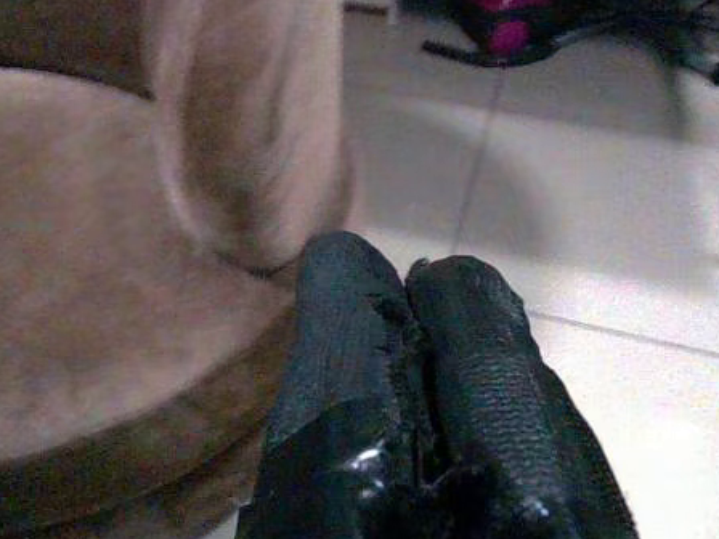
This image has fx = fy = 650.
### distance the sofa at [37, 246] and the point at [697, 291]
(Unit: cm)
95.1

### Does the point at [71, 108] appear deeper in the image than the sofa at [37, 246]? True or false?
true

### Which object, the point at [146, 215] or the point at [71, 32], has more distance to the camera?
point at [71, 32]

### Work out how far the point at [175, 175] is from the camera's viewpoint. (Unit: cm)
54.2

